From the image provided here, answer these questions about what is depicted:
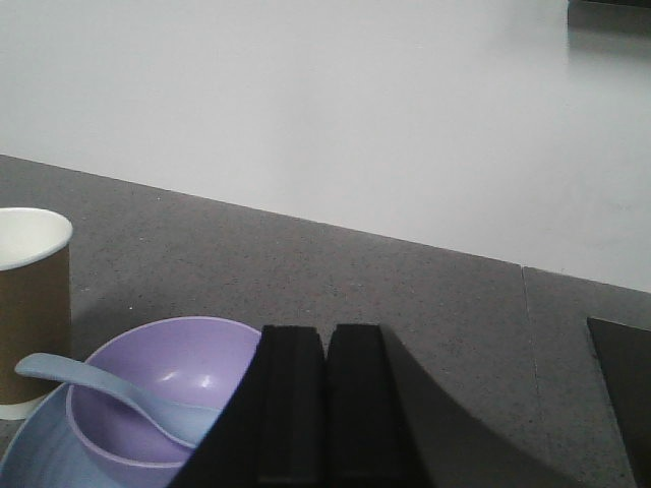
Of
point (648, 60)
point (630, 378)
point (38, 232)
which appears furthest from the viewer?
point (648, 60)

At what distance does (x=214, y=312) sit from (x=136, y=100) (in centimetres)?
38.7

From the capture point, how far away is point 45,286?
32.8cm

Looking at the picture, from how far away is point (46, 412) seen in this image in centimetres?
33.3

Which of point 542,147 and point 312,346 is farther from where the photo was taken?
point 542,147

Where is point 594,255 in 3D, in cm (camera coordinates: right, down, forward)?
(32.6, 3.3, 61.4)

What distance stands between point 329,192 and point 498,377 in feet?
1.11

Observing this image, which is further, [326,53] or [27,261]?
[326,53]

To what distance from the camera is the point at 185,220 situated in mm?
675

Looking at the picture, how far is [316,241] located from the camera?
0.65 m

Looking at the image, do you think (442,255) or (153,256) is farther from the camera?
(442,255)

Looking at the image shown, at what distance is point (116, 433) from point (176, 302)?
0.601 ft

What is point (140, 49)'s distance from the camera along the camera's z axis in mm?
692

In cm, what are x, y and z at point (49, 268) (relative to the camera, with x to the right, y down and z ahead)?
(-17.7, 2.6, 32.5)

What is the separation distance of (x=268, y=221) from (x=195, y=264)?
0.15m

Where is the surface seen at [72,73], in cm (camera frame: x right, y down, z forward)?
(-36.8, -22.6, 73.8)

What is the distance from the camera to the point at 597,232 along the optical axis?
0.60 meters

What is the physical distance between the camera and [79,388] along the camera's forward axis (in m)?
0.32

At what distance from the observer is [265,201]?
2.375 feet

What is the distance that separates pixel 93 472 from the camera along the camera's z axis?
0.32 meters

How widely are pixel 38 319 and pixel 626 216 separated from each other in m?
0.60

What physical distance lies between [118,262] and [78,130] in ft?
1.04

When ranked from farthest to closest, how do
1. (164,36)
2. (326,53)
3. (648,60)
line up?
(164,36)
(326,53)
(648,60)
